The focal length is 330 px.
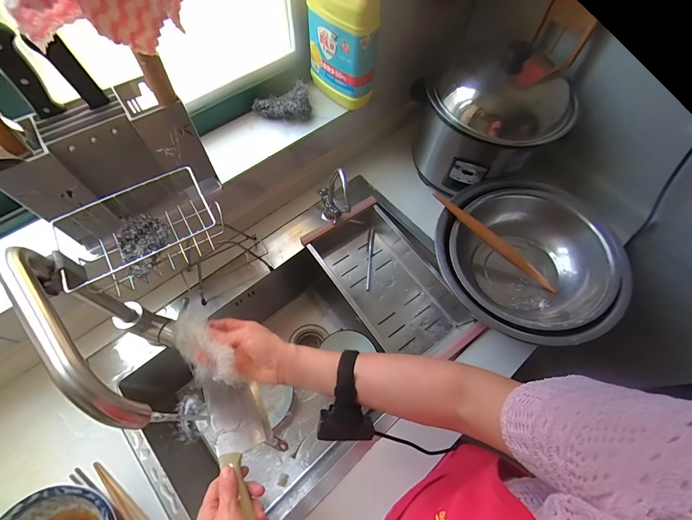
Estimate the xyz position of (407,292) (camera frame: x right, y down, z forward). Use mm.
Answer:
(142, 76, 755)

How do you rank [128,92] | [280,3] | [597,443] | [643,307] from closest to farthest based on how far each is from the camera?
1. [597,443]
2. [128,92]
3. [280,3]
4. [643,307]

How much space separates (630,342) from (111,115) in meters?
1.282

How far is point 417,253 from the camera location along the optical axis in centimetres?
73.2

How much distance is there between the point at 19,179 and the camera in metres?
0.401

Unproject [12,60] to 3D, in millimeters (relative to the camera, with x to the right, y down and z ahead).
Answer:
(-361, -215, 354)

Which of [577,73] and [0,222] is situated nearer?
[0,222]

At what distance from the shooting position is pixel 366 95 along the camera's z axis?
0.684 metres

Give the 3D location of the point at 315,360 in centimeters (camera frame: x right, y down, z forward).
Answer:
(-4.0, 13.4, 43.5)

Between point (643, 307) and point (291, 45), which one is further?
point (643, 307)

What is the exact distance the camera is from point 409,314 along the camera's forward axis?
73.6cm

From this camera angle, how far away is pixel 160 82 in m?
0.403

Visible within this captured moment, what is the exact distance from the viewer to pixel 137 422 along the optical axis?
0.983 ft

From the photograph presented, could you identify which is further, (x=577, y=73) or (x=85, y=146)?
(x=577, y=73)

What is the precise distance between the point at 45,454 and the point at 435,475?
63.2 centimetres

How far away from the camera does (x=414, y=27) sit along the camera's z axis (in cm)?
64.6

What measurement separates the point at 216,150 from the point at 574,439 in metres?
0.727

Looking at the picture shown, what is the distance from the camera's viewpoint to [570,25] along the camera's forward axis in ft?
2.032

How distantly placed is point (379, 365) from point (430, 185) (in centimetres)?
51.8

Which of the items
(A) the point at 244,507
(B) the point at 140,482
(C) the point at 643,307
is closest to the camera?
(A) the point at 244,507

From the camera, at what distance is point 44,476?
0.521 metres

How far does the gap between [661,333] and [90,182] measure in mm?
1266

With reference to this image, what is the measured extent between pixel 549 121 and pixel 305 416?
0.791 metres
